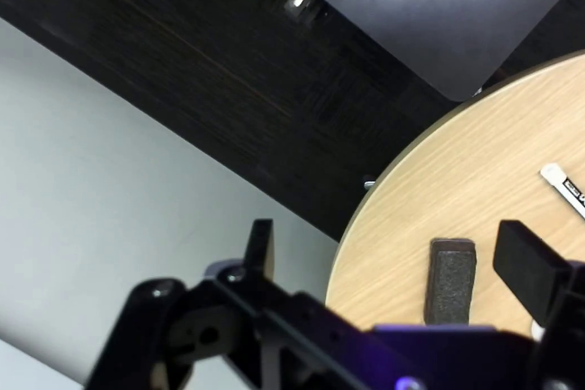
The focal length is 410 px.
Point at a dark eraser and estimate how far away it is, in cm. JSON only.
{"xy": [449, 282], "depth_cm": 49.5}
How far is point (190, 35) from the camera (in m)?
1.182
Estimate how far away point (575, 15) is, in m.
1.015
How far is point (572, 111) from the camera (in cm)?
43.4
